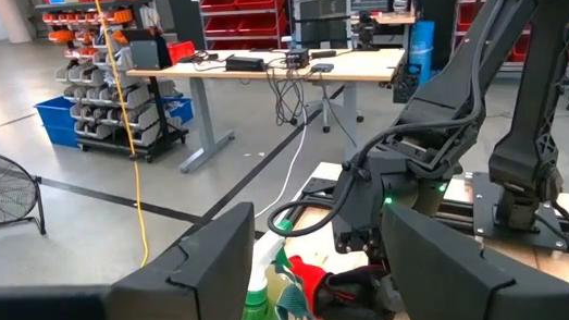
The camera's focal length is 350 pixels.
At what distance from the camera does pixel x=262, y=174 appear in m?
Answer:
2.64 m.
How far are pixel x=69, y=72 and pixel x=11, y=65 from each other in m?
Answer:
3.67 m.
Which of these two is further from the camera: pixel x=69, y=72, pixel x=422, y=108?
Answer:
Pixel x=69, y=72.
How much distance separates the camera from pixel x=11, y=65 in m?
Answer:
5.47 m.
